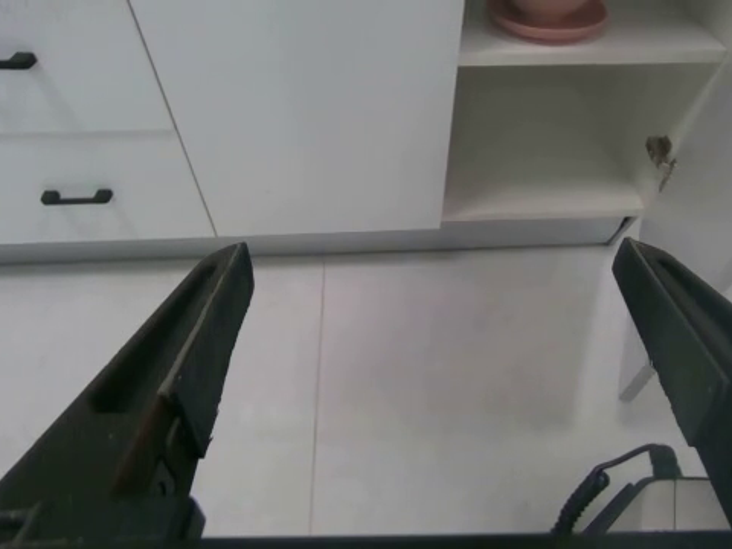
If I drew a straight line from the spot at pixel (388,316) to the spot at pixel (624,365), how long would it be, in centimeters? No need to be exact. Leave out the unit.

42

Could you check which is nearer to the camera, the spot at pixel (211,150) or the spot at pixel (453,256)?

spot at pixel (211,150)

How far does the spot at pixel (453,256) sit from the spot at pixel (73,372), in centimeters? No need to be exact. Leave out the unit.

69

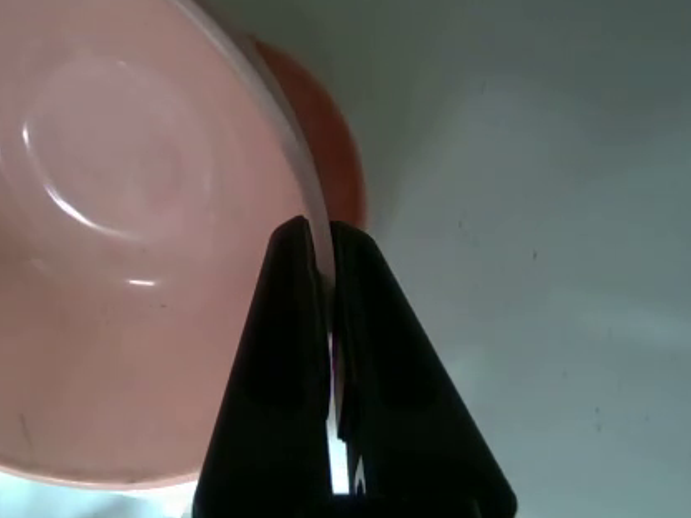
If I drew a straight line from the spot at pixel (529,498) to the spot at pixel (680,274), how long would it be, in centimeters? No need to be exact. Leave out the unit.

10

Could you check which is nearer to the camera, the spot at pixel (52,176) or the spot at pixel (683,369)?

spot at pixel (52,176)

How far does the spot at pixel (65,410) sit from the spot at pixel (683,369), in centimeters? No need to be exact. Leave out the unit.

20

